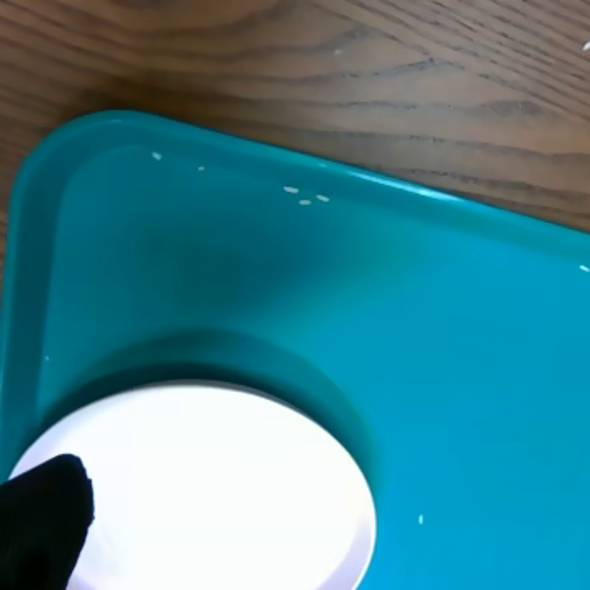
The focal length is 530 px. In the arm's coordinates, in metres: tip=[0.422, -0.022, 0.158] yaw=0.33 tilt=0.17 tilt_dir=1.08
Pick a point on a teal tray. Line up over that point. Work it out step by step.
Teal tray: at (513, 354)
Going straight down, the gripper lands at: (301, 252)
Offset right in the image ≈ 0.109 m
Offset up in the image ≈ -0.056 m
Image right, in the arm's axes = (cos(yaw), sin(yaw)) = (cos(0.33), sin(0.33)) = (0.946, 0.324)
Image up, in the arm's axes = (-sin(yaw), cos(yaw)) = (-0.324, 0.946)
Move = offset right × image right + offset up × image up = 0.109 × (0.946, 0.324) + (-0.056) × (-0.324, 0.946) = (0.121, -0.018) m
New position = tip + move = (0.422, -0.022) + (0.121, -0.018) = (0.543, -0.040) m
Distance to move = √(0.121² + (-0.018)²) = 0.122 m
Lined up before moving (within 0.02 m)? 0.122 ≥ 0.02, so no
